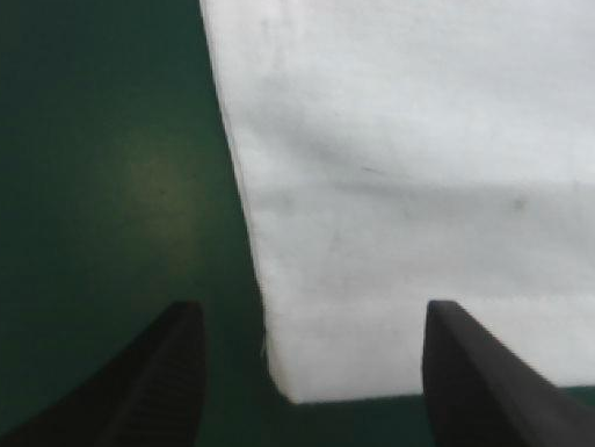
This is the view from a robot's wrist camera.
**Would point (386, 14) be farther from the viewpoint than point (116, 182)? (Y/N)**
N

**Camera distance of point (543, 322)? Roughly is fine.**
15 cm

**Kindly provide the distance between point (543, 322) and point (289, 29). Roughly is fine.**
10 cm

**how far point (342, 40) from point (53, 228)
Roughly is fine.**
9 cm

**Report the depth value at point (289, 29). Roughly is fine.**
13 cm

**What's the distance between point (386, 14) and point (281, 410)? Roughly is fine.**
12 cm

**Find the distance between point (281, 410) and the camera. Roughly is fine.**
17 cm

